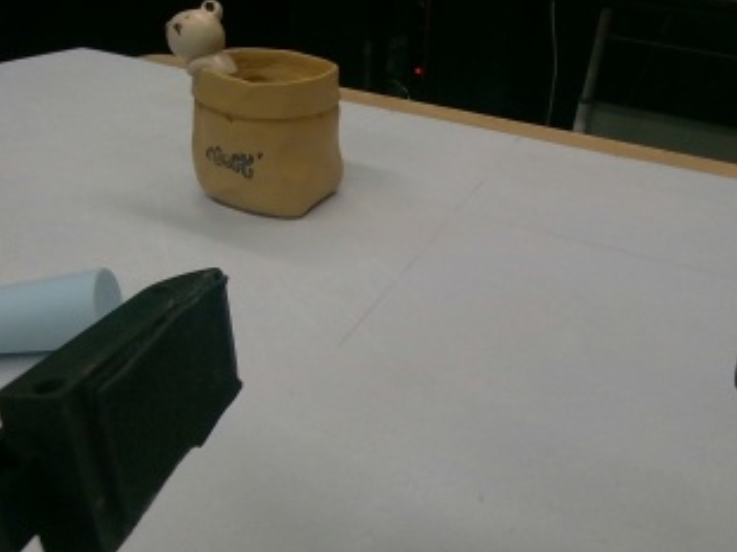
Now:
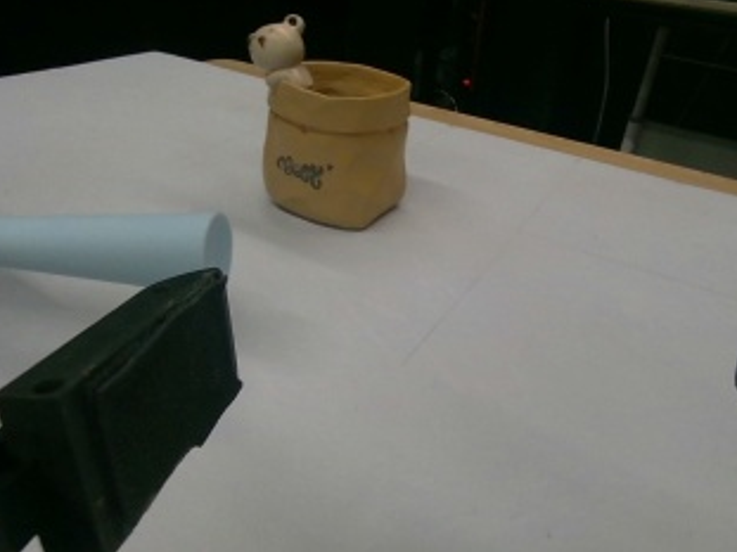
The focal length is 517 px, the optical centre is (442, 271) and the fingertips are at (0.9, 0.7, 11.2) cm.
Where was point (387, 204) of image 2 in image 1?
[324, 191]
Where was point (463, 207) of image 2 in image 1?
[402, 190]
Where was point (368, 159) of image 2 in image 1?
[298, 145]
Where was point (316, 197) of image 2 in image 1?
[249, 187]
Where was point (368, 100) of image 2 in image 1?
[293, 85]
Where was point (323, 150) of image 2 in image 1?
[251, 138]
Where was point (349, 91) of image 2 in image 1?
[276, 77]
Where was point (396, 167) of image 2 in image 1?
[330, 152]
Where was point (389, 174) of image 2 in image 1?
[322, 159]
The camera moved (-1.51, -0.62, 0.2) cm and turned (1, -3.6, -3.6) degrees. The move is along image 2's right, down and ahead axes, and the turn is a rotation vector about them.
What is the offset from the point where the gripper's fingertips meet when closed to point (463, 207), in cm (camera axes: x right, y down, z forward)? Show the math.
Same point in image 1: (402, 190)
Lens distortion: small
Without the rotation = (402, 190) rotated by (-1, 3.6, 3.6) degrees = (439, 198)
Shift in x = 439 - 463 = -24 px
Pixels from centre = 439 - 442 = -3 px
Depth = (focal length × move right - pixels from centre × move ahead) / shift = (517 × (-1.51) - (-3) × 0.2) / (-24) = (-780.67 - (-0.6)) / (-24) = -780.07 / (-24) = 32.5 cm
Right of the camera = (x - centre x) × depth / focal length = (463 - 442) × 32.5 / 517 = 1.3 cm
Down from the camera = (y - centre y) × depth / focal length = (207 - 271) × 32.5 / 517 = -4.0 cm
Offset = (right, down, depth) - fingertips = (1.3, -4.0, 32.5) - (0.9, 0.7, 11.2) = (0.4, -4.7, 21.3) cm
Between the fingers? no
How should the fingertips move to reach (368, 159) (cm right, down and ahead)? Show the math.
Same point in image 1: (298, 145)
Lens distortion: small
Without the rotation = (298, 145) rotated by (-1, 3.6, 3.6) degrees = (341, 149)
Shift in x = 341 - 368 = -27 px
Pixels from centre = 341 - 442 = -101 px
Depth = (focal length × move right - pixels from centre × move ahead) / shift = (517 × (-1.51) - (-101) × 0.2) / (-27) = (-780.67 - (-20.2)) / (-27) = -760.47 / (-27) = 28.2 cm
Right of the camera = (x - centre x) × depth / focal length = (368 - 442) × 28.2 / 517 = -4.0 cm
Down from the camera = (y - centre y) × depth / focal length = (159 - 271) × 28.2 / 517 = -6.1 cm
Offset = (right, down, depth) - fingertips = (-4.0, -6.1, 28.2) - (0.9, 0.7, 11.2) = (-4.9, -6.8, 17.0) cm
Between the fingers? no
